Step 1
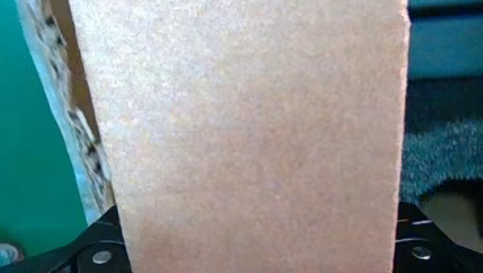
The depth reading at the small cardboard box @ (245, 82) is 10.1cm.
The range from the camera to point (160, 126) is 10.4cm.
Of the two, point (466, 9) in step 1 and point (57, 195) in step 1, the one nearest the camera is point (466, 9) in step 1.
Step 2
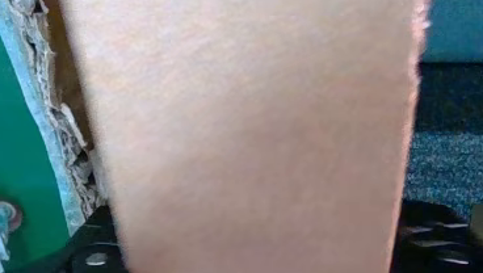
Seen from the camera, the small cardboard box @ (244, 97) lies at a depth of 10.1cm.
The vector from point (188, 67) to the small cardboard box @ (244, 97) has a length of 1.1cm.
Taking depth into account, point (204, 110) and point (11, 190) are 130.8cm apart.
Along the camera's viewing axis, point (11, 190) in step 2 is 129.3cm out.
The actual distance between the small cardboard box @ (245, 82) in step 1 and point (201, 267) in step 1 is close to 4.1cm.
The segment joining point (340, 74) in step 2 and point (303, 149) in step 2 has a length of 1.5cm.
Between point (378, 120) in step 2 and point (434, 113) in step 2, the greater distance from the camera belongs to point (434, 113) in step 2.
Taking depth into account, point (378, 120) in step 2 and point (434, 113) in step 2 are 19.6cm apart.
